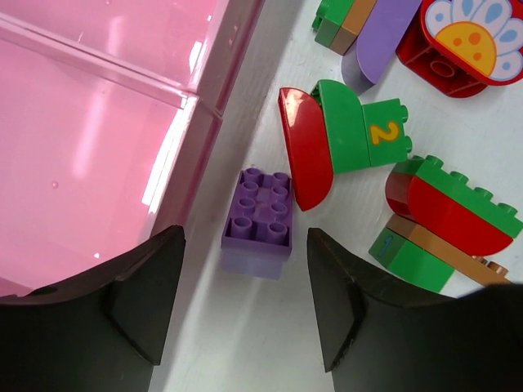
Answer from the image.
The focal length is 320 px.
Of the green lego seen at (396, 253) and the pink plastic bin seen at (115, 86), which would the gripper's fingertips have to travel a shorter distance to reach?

green lego

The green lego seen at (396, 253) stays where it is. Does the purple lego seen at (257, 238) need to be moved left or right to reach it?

right

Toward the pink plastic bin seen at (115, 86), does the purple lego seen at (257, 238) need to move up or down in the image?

up

